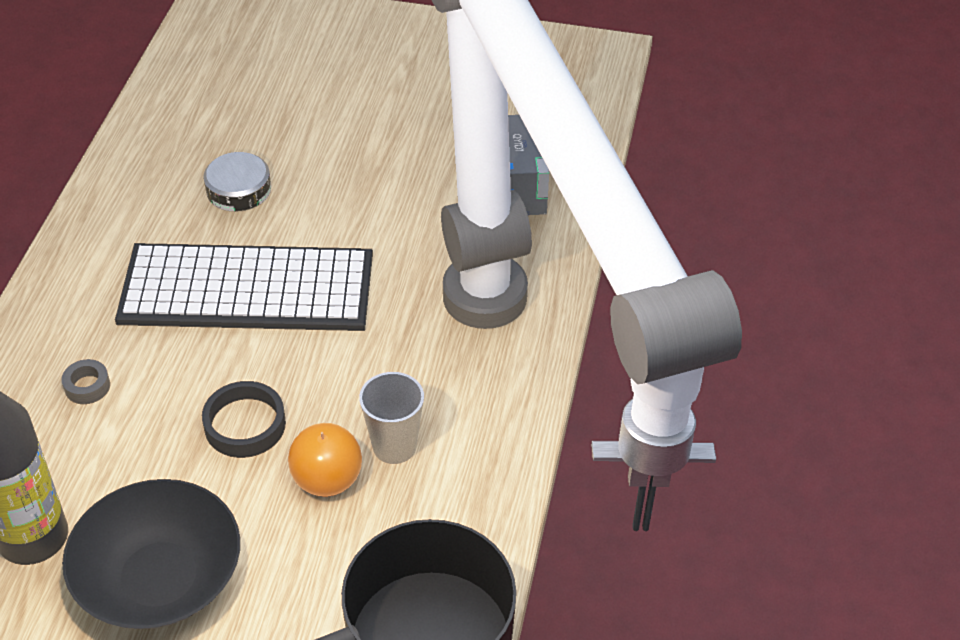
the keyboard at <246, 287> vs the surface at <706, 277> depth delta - 56 centimetres
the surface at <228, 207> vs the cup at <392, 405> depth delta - 26 centimetres
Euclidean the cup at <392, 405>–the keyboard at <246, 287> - 28 centimetres
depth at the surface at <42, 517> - 153 centimetres
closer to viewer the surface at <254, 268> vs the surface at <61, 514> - the surface at <61, 514>
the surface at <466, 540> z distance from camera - 150 centimetres
